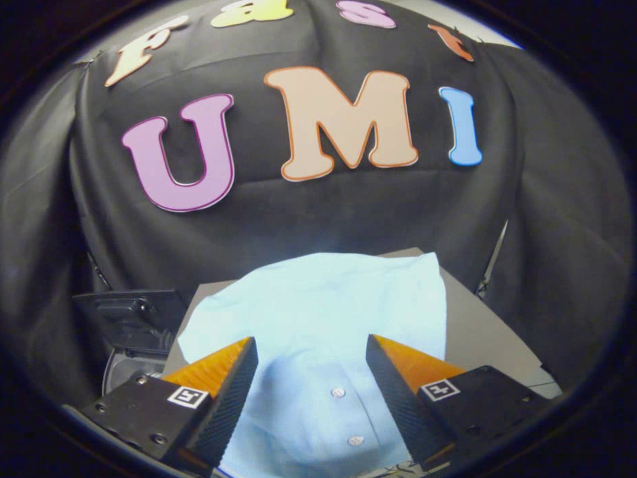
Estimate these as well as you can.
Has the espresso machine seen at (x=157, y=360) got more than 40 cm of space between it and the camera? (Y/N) I don't see the espresso machine anywhere in the frame.
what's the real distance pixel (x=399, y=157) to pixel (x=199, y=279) ~63.0 cm
